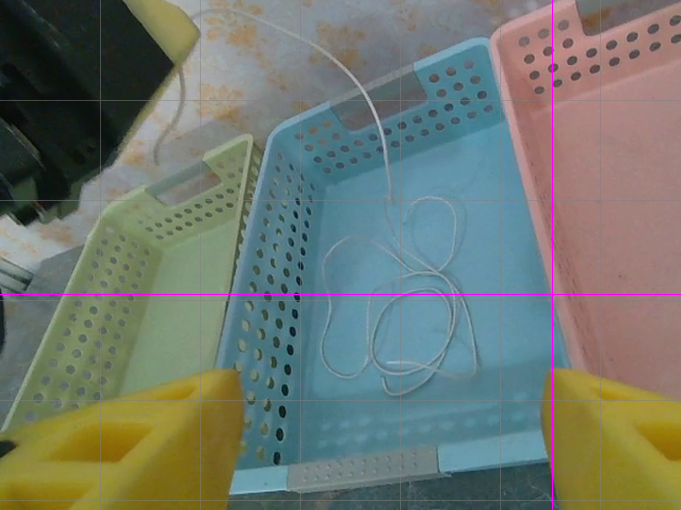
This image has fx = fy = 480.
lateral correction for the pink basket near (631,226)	Right by 6.1 inches
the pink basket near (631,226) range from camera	12.1 inches
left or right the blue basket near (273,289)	Left
